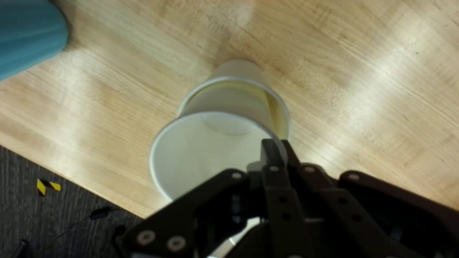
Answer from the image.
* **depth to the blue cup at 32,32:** 198 millimetres
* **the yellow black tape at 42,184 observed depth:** 1661 millimetres
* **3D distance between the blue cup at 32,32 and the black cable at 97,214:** 1808 millimetres
